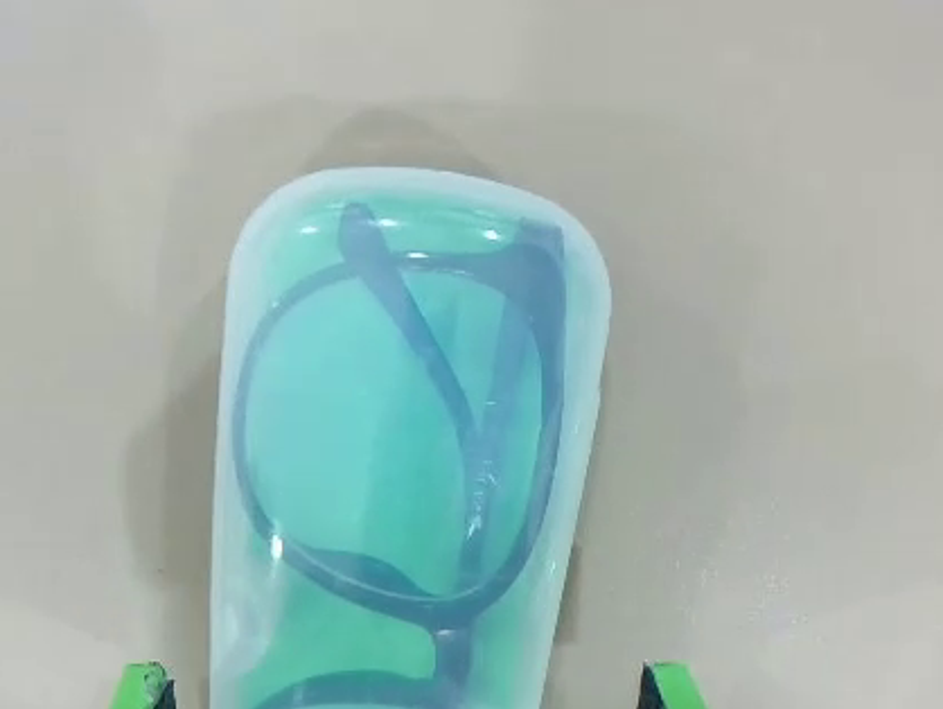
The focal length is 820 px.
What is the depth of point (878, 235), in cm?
15.3
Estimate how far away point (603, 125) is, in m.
0.14
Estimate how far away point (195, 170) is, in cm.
13.7
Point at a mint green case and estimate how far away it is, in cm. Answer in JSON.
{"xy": [416, 314], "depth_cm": 12.2}
